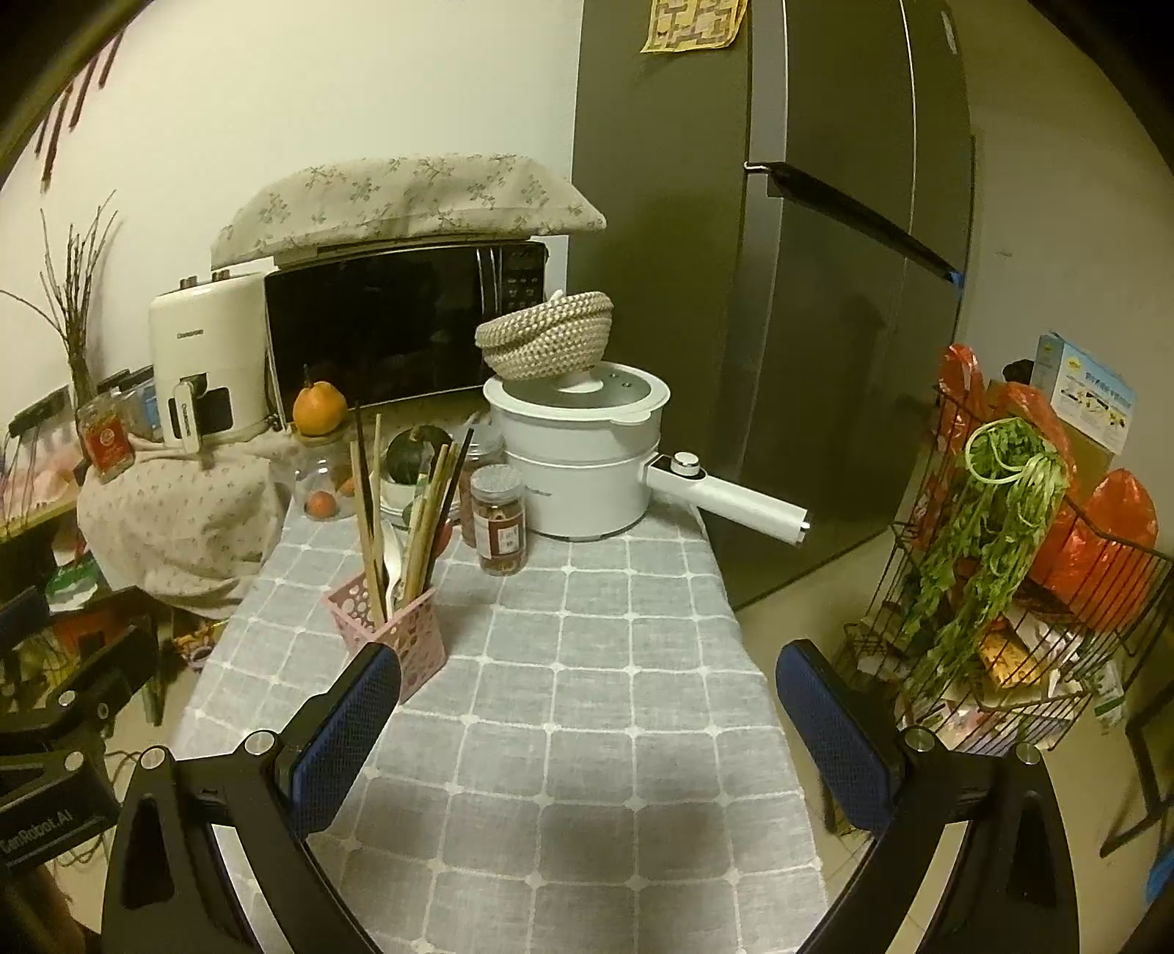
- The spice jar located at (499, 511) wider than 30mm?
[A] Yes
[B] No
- [A]
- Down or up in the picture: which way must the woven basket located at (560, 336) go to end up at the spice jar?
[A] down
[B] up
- [A]
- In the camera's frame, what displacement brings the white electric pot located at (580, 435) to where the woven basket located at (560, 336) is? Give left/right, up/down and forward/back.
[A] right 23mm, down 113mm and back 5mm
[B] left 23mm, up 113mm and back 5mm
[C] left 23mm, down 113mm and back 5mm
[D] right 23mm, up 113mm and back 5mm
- [B]
